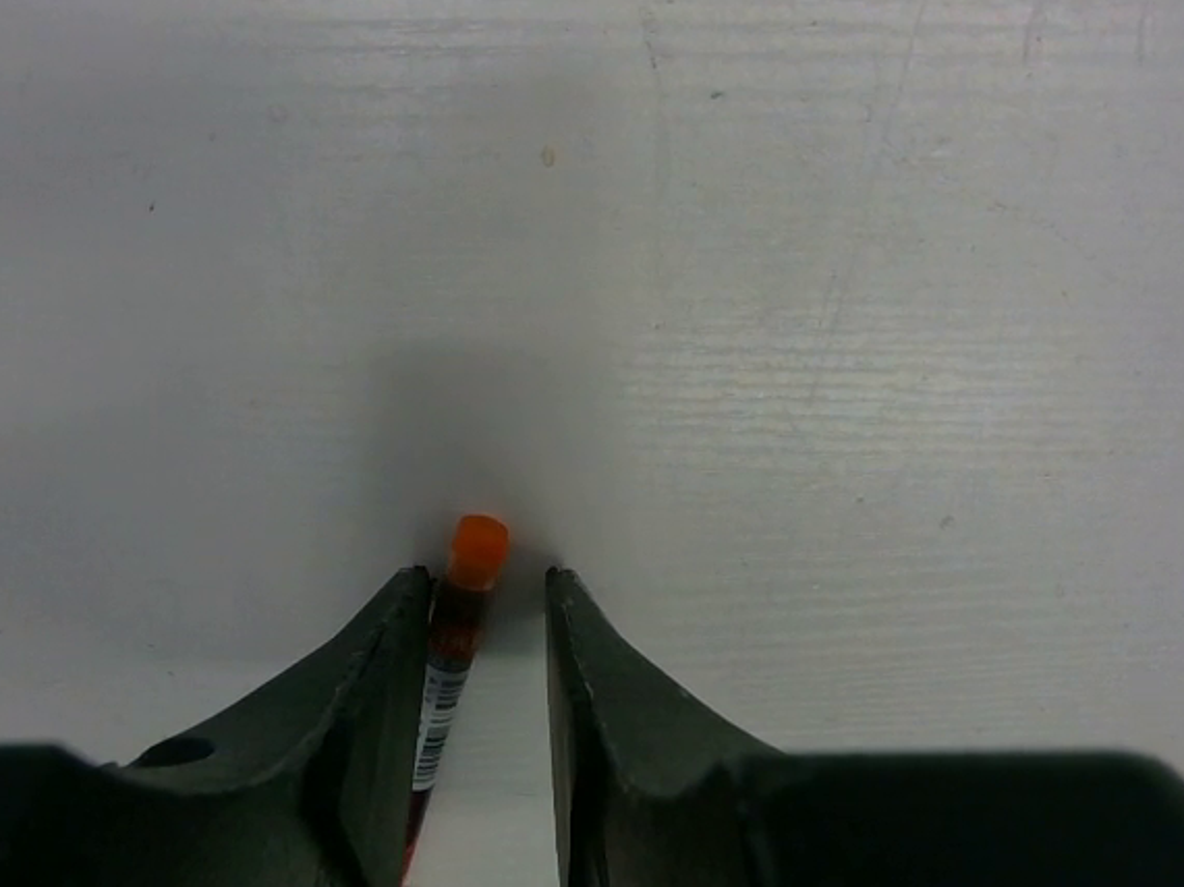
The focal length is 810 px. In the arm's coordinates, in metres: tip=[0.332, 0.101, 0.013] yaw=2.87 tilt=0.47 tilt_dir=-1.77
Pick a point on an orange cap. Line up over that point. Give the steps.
Orange cap: pixel (482, 541)
Where the gripper would land: (499, 579)
Gap right in the image ~ -0.003 m
Gap up in the image ~ 0.010 m
Image right, in the arm's axes = (cos(yaw), sin(yaw)) = (cos(2.87), sin(2.87)) = (-0.963, 0.268)
Image up, in the arm's axes = (-sin(yaw), cos(yaw)) = (-0.268, -0.963)
Move = gap right * image right + gap up * image up = -0.003 * (-0.963, 0.268) + 0.010 * (-0.268, -0.963) = (0.000, -0.010) m
New position = tip + move = (0.332, 0.101) + (0.000, -0.010) = (0.332, 0.091) m
Distance to move = sqrt(0.000**2 + (-0.010)**2) = 0.010 m
Lined up before the move (within 0.02 m)? 0.010 < 0.02, so yes
